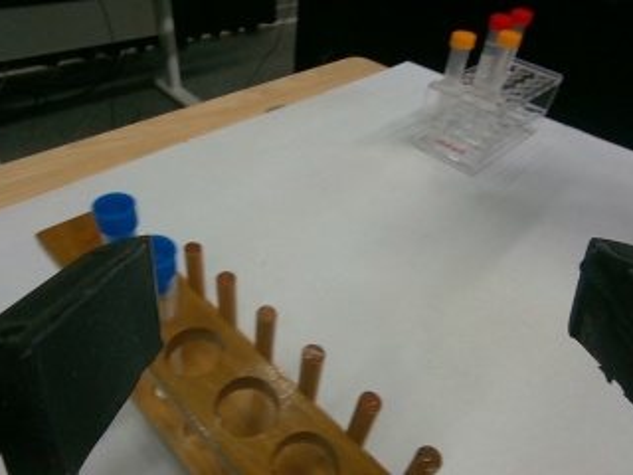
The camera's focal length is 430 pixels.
Need depth of the surface at 491,242 from the camera. 365 millimeters
Does the surface at 287,84 appear deeper in the image than the surface at 194,355? yes
Does the surface at 511,218 fall at a range of less than 200 millimeters from the camera? no
What's the distance from my viewpoint to the surface at 293,210? 373 millimeters
Give me the direct distance from the surface at 194,355 to the surface at 139,204. 226 millimeters
How far is the surface at 293,210 away from the surface at 491,242? 172 millimeters
Tell me how far into the scene the surface at 244,220 sits, measured from the camera. 358 millimeters
Could you estimate how far the surface at 139,204 is from the camera? 362 millimeters
